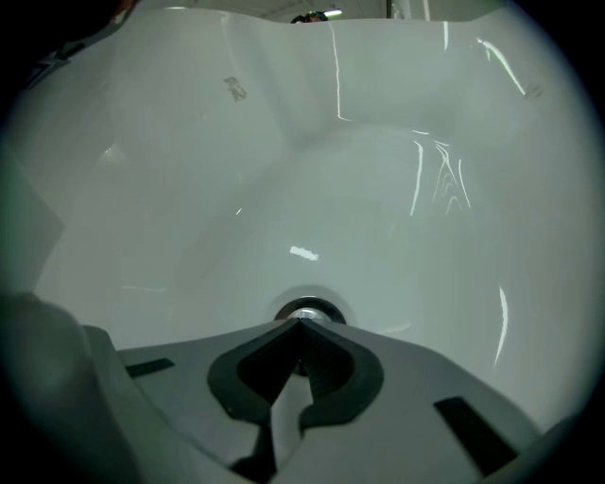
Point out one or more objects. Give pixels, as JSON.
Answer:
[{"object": "drain stopper", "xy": [311, 305]}]

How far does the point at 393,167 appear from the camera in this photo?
0.303 m

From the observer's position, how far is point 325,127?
0.406 meters

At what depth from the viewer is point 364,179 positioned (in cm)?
29.5

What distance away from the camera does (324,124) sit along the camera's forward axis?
0.405 m
